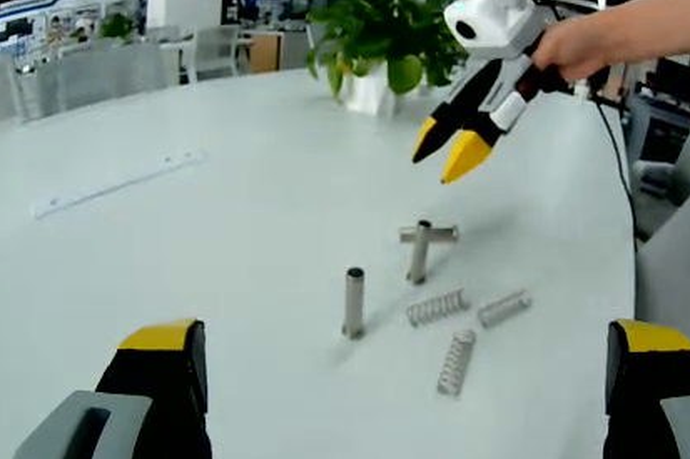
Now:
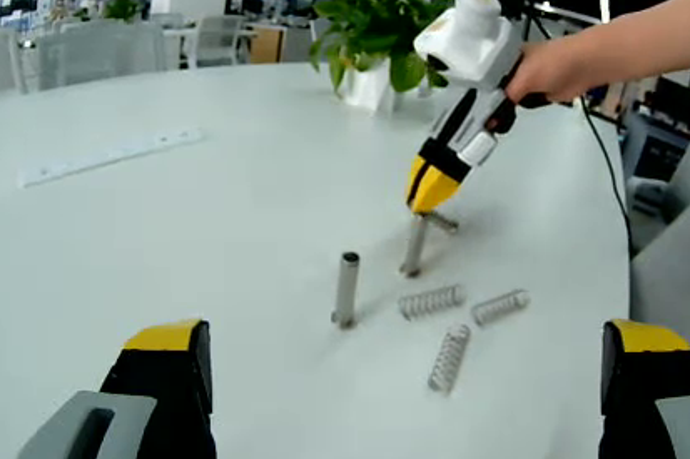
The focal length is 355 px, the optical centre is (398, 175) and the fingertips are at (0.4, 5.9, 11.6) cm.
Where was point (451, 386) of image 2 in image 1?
[458, 390]
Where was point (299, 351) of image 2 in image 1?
[306, 363]
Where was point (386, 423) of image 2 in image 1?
[397, 428]
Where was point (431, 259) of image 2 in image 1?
[436, 265]
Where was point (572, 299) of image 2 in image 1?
[577, 296]
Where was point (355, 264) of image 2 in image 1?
[360, 279]
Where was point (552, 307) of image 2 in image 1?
[557, 306]
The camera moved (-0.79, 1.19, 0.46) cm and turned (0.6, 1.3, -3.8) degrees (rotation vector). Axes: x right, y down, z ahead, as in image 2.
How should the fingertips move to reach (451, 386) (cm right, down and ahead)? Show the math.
In image 1: (458, 390)
Lens distortion: large, but it has little effect on this depth
Corrected for the turn = (458, 390) rotated by (-0.6, -1.3, 3.8) degrees = (436, 398)
Parallax in x = 436 - 451 = -15 px
Pixels from centre = 436 - 398 = 38 px
Depth = (focal length * move right - pixels from centre * move ahead) / parallax = (355 * (-0.79) - 38 * 0.46) / (-15) = (-280.45 - 17.48) / (-15) = -297.93 / (-15) = 19.9 cm
Right of the camera: about 3.4 cm
Down from the camera: about 13.7 cm
From the fingertips = (right, down, depth) - fingertips = (3.4, 13.7, 19.9) - (0.4, 5.9, 11.6) = (3.0, 7.8, 8.3) cm
Would the fingertips close on that exact spot? no
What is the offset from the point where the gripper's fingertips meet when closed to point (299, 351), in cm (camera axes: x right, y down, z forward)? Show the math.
In image 1: (306, 363)
Lens distortion: too large to triangulate
Depth: about 19.8 cm
Right of the camera: about -6.2 cm
Down from the camera: about 11.1 cm
From the fingertips = (right, down, depth) - fingertips = (-6.2, 11.1, 19.8) - (0.4, 5.9, 11.6) = (-6.6, 5.2, 8.2) cm
Would the fingertips close on that exact spot? no
